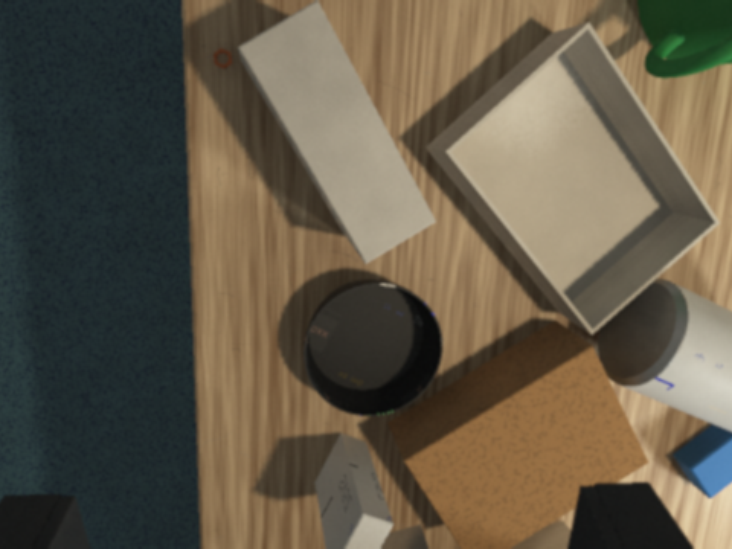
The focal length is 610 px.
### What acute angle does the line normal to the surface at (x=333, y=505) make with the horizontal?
0°.

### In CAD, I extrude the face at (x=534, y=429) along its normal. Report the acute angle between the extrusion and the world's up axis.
0°.

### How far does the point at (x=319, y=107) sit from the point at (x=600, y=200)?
0.214 metres.

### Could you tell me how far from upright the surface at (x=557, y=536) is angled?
0°.

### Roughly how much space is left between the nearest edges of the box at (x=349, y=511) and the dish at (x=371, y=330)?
0.028 metres.

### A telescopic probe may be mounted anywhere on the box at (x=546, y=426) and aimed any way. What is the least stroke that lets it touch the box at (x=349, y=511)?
0.020 metres.

